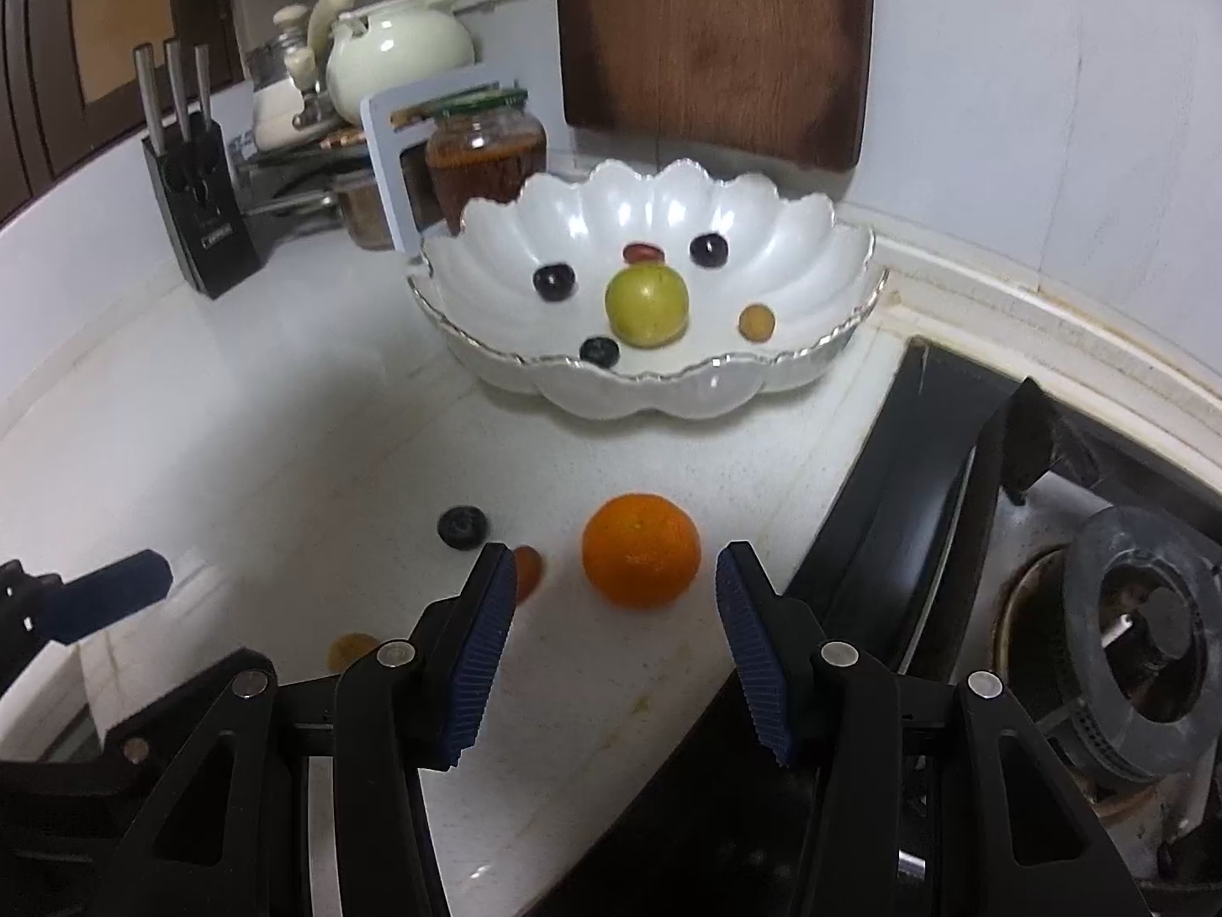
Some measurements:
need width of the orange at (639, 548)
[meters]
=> That'd be about 0.044 m.
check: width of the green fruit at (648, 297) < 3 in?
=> Yes
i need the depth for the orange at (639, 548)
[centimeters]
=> 18.1 cm, roughly.
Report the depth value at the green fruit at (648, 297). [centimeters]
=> Looks like 28.0 cm.
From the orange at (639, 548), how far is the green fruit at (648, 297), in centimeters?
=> Straight line: 15.0 cm.
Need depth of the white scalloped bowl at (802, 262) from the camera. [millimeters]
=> 339 mm from the camera.
